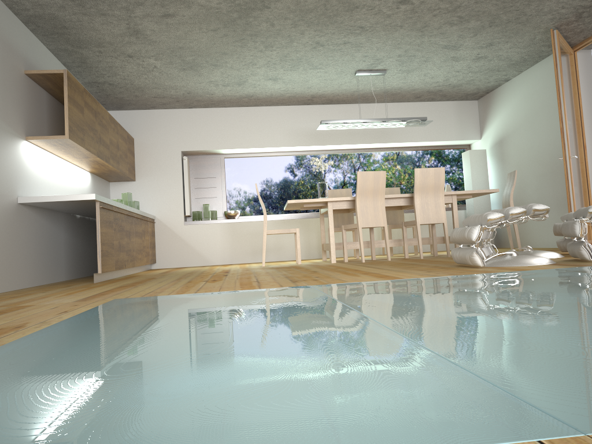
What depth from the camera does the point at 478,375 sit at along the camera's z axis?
2.93 ft

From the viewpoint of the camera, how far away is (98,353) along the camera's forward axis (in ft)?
4.26

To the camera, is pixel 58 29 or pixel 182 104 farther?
pixel 182 104

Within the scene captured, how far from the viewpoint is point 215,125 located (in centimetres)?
801

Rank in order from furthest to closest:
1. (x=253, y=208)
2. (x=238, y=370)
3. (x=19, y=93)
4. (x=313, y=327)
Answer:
(x=253, y=208) → (x=19, y=93) → (x=313, y=327) → (x=238, y=370)

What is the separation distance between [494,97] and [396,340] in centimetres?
759

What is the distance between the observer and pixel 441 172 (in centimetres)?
580

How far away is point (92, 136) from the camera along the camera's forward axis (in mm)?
5538

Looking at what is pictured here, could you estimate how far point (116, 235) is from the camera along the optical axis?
17.5 feet

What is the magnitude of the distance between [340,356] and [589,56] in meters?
6.75

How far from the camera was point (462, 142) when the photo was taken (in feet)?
28.3

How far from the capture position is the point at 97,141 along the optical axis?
18.8 ft

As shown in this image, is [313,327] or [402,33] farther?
[402,33]

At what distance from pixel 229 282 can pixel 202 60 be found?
10.7ft

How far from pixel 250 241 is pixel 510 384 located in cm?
718

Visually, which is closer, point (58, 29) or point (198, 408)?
point (198, 408)

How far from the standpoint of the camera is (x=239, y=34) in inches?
209

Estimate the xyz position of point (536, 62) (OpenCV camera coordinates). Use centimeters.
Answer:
(318, -191, 676)

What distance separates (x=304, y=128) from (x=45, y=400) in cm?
746

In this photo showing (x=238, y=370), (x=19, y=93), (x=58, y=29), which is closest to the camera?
(x=238, y=370)

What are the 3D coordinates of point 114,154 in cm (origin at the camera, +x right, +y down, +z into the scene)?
(-231, -67, 654)

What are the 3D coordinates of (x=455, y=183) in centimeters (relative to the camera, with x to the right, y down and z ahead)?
(274, -40, 882)

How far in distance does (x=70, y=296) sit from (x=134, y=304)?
3.30 ft
